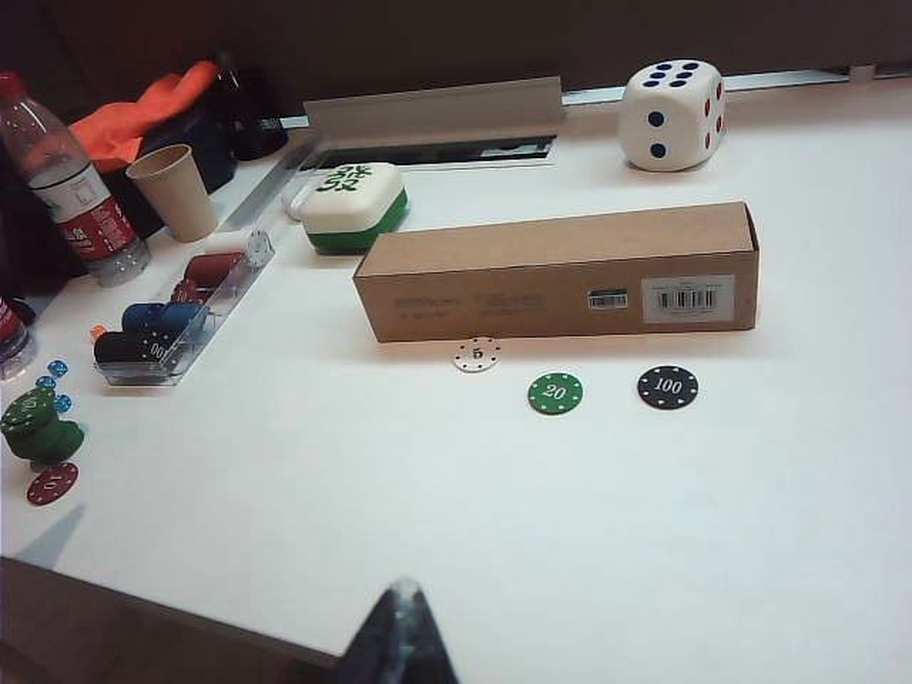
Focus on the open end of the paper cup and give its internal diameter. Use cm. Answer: 5.9
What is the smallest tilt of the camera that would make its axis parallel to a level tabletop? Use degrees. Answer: 39
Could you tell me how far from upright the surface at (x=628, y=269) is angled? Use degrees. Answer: 4
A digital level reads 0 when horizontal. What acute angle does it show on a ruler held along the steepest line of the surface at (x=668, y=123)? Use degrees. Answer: 89
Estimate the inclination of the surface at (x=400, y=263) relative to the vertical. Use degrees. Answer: 90
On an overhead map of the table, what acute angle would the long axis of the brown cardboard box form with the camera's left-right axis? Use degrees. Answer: 12
